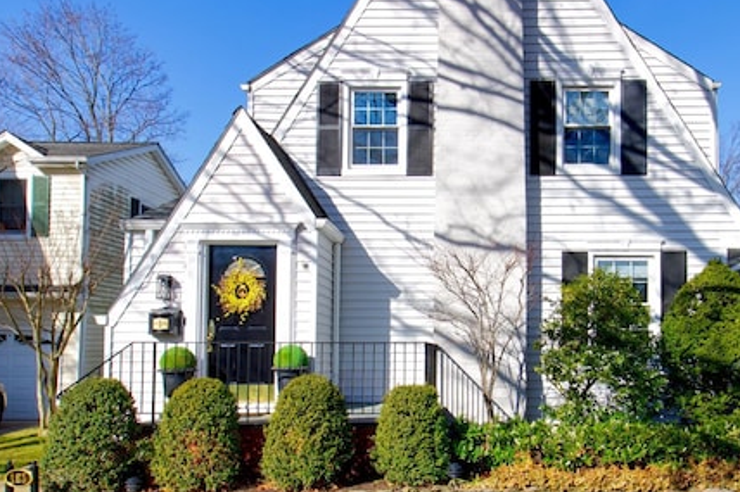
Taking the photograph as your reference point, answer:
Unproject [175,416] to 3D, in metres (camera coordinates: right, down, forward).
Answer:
(-2.16, 1.90, 9.39)

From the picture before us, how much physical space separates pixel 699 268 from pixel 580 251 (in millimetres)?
1731

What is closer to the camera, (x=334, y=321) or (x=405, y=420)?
(x=405, y=420)

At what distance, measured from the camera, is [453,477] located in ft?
30.2

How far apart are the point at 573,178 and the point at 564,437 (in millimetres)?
4545

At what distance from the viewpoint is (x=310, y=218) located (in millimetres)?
11218

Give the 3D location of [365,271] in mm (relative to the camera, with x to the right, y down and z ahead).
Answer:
(-62, 386, 12511)

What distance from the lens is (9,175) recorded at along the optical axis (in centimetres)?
1844

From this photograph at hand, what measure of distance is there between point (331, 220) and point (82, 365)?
8.04m

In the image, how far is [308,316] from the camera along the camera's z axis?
437 inches

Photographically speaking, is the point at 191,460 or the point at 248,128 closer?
the point at 191,460

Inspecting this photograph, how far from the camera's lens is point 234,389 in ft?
36.9

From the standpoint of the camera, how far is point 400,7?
12731 millimetres

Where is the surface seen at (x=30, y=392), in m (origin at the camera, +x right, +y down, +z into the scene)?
(-7.42, 3.20, 18.52)

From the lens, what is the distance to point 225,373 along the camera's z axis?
11529 mm

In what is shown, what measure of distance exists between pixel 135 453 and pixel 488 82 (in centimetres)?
708

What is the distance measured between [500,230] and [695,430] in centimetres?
407

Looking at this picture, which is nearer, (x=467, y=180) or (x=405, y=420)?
(x=405, y=420)

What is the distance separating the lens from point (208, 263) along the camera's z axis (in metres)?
11.5

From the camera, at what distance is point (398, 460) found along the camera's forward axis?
9.19 meters

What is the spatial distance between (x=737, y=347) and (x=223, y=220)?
6.67 metres
